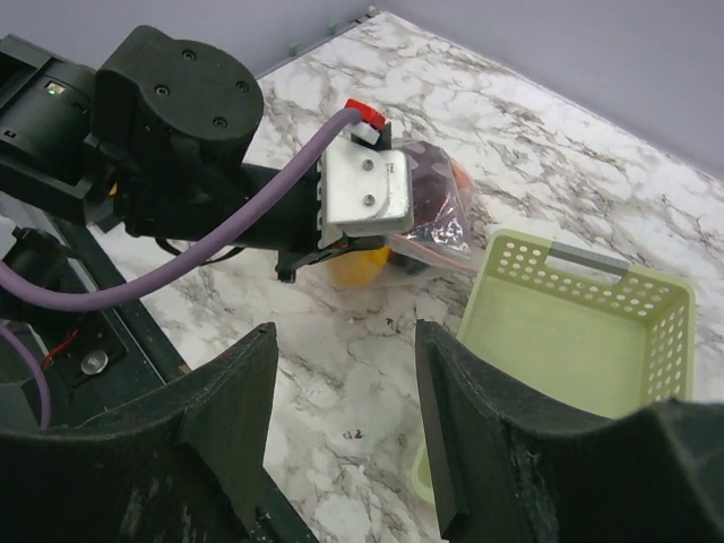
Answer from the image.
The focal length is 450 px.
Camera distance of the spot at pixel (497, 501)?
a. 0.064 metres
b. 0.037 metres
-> a.
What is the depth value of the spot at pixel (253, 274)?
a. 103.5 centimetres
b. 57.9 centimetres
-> b.
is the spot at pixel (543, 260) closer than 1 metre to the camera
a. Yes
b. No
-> a.
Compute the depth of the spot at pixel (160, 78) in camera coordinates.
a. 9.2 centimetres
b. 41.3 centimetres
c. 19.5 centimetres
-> c.
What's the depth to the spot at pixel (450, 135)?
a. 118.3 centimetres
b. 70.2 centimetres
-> b.
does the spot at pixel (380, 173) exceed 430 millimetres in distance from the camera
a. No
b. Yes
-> a.
